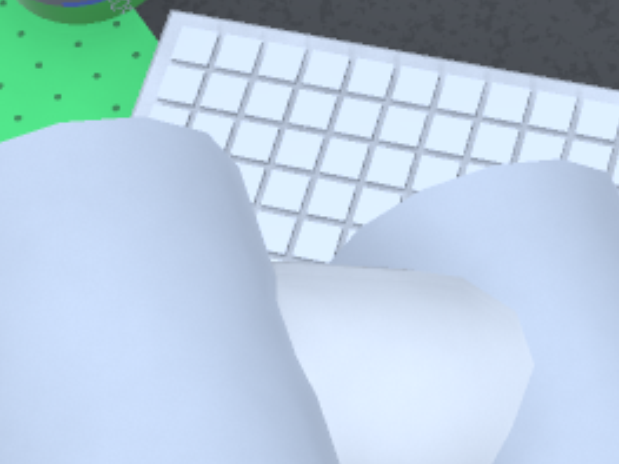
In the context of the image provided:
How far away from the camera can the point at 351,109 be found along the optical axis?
0.963 meters

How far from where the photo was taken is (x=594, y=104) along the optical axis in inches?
37.29

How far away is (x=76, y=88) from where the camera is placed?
1.008 m

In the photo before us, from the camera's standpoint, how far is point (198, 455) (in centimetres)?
57.4

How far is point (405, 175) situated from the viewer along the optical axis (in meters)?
0.945

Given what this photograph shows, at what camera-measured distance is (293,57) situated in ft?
3.210

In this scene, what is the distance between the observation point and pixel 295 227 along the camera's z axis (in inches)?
37.18
